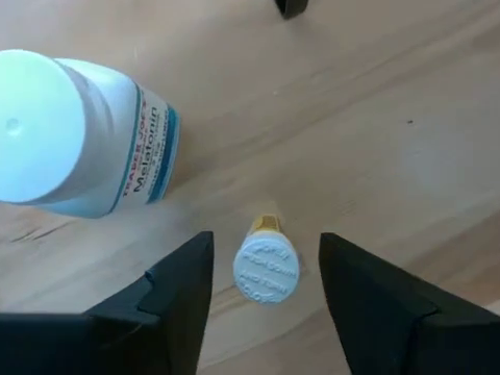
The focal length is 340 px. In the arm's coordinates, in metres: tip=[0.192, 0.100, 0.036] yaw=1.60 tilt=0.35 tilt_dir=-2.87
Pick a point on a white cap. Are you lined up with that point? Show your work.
White cap: pixel (265, 268)
Going straight down, the gripper lands at: (273, 249)
Error right in the image ≈ -0.003 m
Error up in the image ≈ -0.005 m
Image right, in the arm's axes = (cos(yaw), sin(yaw)) = (cos(1.60), sin(1.60)) = (-0.029, 1.000)
Image up, in the arm's axes = (-sin(yaw), cos(yaw)) = (-1.000, -0.029)
Move = error right * image right + error up * image up = -0.003 * (-0.029, 1.000) + (-0.005) * (-1.000, -0.029) = (0.005, -0.003) m
New position = tip + move = (0.192, 0.100) + (0.005, -0.003) = (0.197, 0.097) m
Distance to move = sqrt(0.005^2 + (-0.003)^2) = 0.006 m
Lined up (within 0.02 m)? 0.006 < 0.02, so yes
